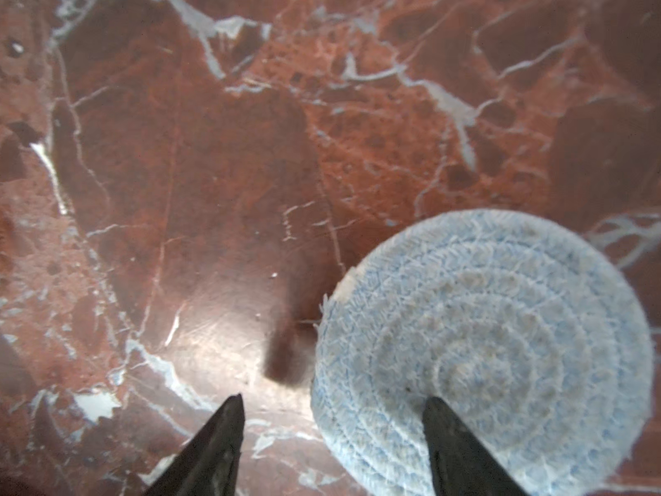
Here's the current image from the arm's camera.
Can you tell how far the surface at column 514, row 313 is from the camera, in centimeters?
9.0
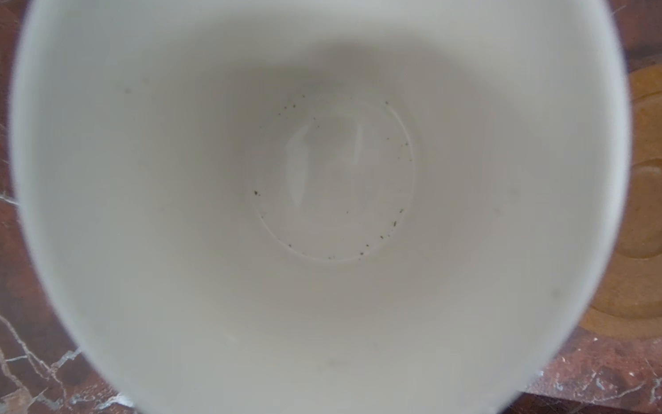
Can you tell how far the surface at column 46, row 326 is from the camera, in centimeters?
15.6
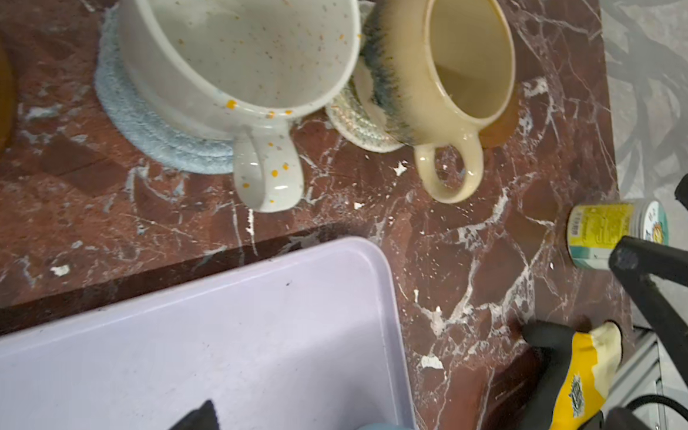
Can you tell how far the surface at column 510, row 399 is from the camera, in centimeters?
38.9
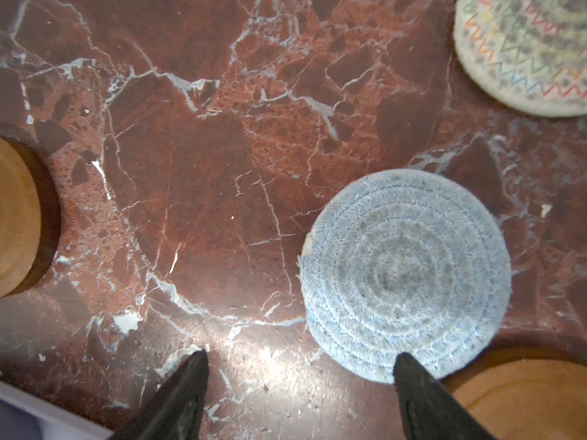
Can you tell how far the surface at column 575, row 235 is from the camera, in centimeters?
12.1
